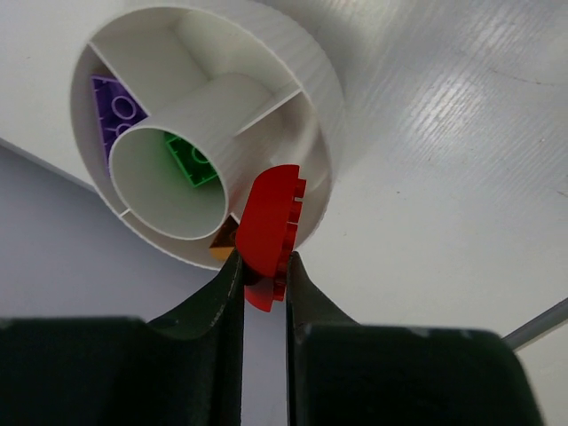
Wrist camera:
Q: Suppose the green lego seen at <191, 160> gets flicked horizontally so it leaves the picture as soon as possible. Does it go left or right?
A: Left.
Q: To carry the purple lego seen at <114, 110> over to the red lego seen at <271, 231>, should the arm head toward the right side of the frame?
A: Yes.
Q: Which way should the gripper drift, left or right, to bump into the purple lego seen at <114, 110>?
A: Left.
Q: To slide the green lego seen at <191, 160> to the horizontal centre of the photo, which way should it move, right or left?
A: Right.
